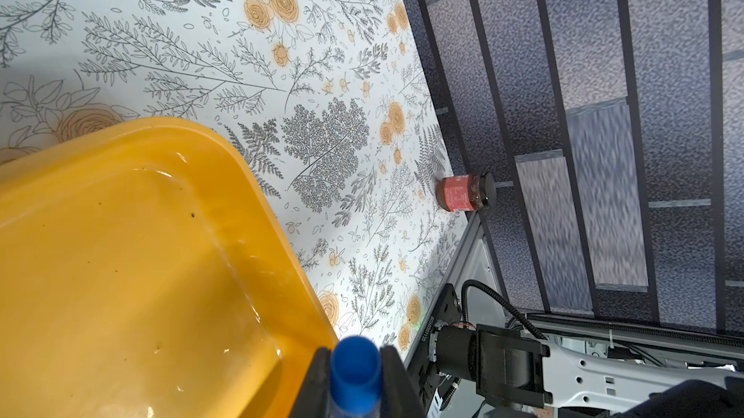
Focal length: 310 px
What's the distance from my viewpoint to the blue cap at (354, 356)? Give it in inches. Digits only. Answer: 3.2
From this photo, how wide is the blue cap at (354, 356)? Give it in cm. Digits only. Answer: 1.3
